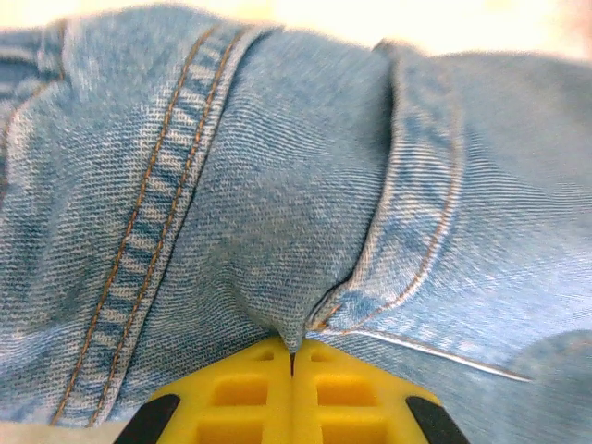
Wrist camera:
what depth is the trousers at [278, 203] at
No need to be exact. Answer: 80 mm
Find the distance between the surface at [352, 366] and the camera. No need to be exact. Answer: 75 mm
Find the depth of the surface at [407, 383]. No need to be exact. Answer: 68 mm
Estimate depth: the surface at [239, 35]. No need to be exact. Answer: 89 mm
